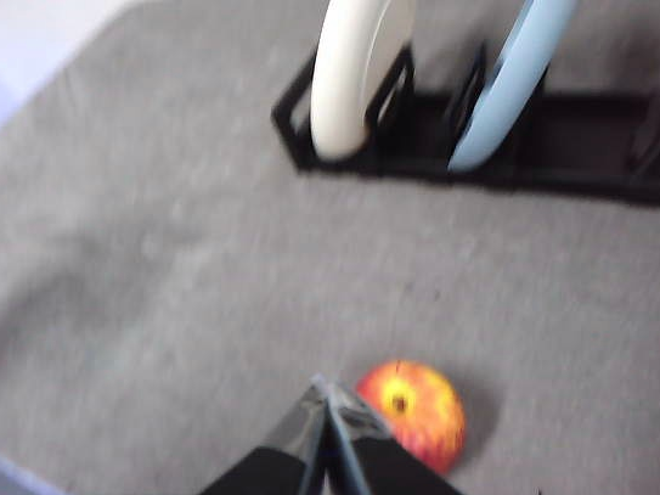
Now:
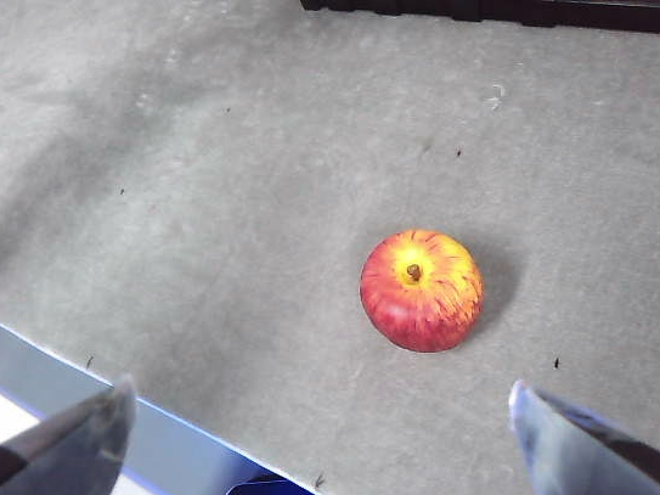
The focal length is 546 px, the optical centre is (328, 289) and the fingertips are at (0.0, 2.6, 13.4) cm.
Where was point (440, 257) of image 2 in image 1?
[424, 390]
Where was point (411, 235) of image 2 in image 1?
[395, 368]
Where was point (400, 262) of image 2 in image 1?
[386, 393]
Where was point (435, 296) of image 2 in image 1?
[420, 426]
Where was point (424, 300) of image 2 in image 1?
[410, 430]
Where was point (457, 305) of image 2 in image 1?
[441, 436]
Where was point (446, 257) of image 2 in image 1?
[430, 390]
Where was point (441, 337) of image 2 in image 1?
[427, 465]
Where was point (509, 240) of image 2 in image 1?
[487, 374]
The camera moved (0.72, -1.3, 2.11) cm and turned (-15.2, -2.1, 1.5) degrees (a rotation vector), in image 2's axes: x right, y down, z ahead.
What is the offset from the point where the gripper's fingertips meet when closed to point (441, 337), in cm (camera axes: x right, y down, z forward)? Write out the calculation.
In image 1: (427, 465)
Lens distortion: small
With the camera's turn undone = (427, 465) rotated by (15.2, 2.1, -1.5) degrees = (445, 312)
Shift in y = 312 − 337 = -25 px
Pixels from centre = 312 − 289 = 23 px
Depth = (focal length × move down − pixels from centre × move ahead) / shift = (546 × (-1.3) − 23 × 2.11) / (-25) = (-709.8 − 48.53) / (-25) = -758.33 / (-25) = 30.3 cm
Right of the camera = (x − centre x) × depth / focal length = (441 − 328) × 30.3 / 546 = 6.3 cm
Down from the camera = (y − centre y) × depth / focal length = (337 − 289) × 30.3 / 546 = 2.7 cm
From the fingertips = (right, down, depth) − fingertips = (6.3, 2.7, 30.3) − (0.0, 2.6, 13.4) = (6.3, 0.1, 16.9) cm
Is that point where the fingertips would close? no
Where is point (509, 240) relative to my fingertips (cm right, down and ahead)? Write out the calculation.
In image 1: (487, 374)
Lens distortion: small
With the camera's turn undone = (487, 374) rotated by (15.2, 2.1, -1.5) degrees = (509, 224)
Shift in y = 224 − 240 = -16 px
Pixels from centre = 224 − 289 = -65 px
Depth = (focal length × move down − pixels from centre × move ahead) / shift = (546 × (-1.3) − (-65) × 2.11) / (-16) = (-709.8 − (-137.15)) / (-16) = -572.65 / (-16) = 35.8 cm
Right of the camera = (x − centre x) × depth / focal length = (509 − 328) × 35.8 / 546 = 11.9 cm
Down from the camera = (y − centre y) × depth / focal length = (240 − 289) × 35.8 / 546 = -3.2 cm
From the fingertips = (right, down, depth) − fingertips = (11.9, -3.2, 35.8) − (0.0, 2.6, 13.4) = (11.9, -5.8, 22.4) cm
Is that point where the fingertips would close? no
